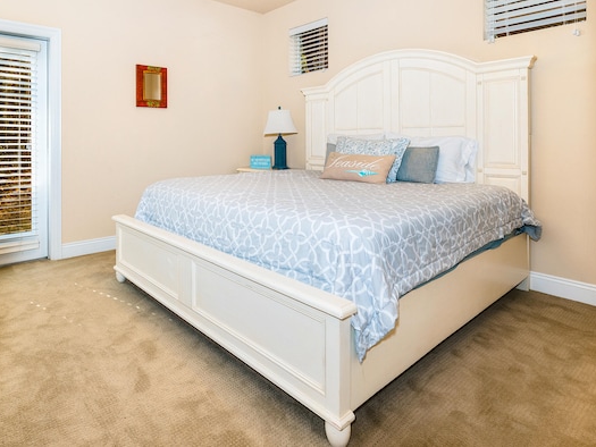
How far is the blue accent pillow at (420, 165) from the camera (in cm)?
277.9
